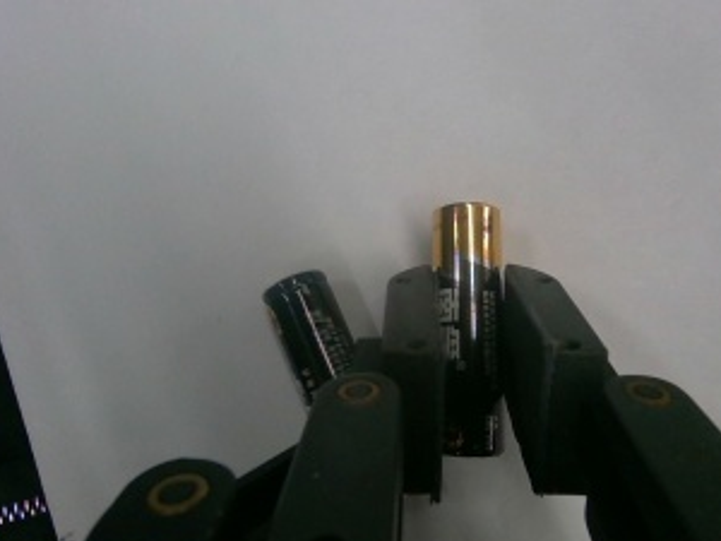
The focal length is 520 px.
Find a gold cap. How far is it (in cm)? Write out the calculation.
Position in the image: (467, 222)
Edges: (433, 235), (498, 235)
Size in the image = 498 - 433 = 65 px
Physical size: about 1.2 cm
Depth = focal length * physical size / size in the image = 520 * 1.2 / 65 = 9.6 cm
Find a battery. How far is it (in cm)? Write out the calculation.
Position in the image: (316, 340)
Edges: (281, 347), (344, 323)
Size in the image = sqrt((344 - 281)^2 + (347 - 323)^2) = 67 px
Physical size: about 1.4 cm
Depth = focal length * physical size / size in the image = 520 * 1.4 / 67 = 10.9 cm
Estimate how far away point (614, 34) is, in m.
0.129
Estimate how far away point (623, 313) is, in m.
0.117
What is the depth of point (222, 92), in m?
0.128
